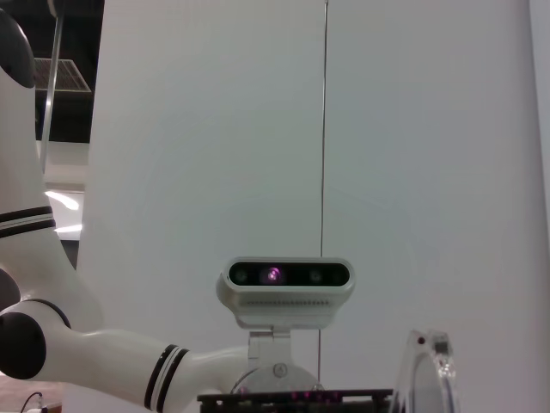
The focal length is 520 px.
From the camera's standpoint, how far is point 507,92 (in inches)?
33.96

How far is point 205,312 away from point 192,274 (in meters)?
0.062

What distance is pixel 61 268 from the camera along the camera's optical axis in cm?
51.4

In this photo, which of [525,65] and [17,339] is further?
[525,65]

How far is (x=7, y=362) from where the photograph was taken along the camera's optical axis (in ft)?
1.528

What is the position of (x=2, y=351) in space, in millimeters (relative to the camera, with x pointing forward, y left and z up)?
(464, 247, -127)

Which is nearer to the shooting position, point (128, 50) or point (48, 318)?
point (48, 318)

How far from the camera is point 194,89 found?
847mm

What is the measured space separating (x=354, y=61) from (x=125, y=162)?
0.405m

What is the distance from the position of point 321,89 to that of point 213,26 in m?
0.209

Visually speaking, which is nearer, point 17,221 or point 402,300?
point 17,221

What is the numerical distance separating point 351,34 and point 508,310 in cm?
50.6

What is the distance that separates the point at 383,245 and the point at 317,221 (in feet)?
0.360

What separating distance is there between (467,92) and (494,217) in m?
0.209

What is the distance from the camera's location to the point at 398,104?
853 mm

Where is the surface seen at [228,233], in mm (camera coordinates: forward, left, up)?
(807, 82, -40)

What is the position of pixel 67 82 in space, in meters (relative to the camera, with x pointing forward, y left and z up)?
(3.296, 1.340, 0.790)

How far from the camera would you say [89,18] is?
335.1cm

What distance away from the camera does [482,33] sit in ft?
2.889

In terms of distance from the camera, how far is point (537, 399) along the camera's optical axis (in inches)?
30.76

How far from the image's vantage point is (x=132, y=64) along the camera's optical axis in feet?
2.794
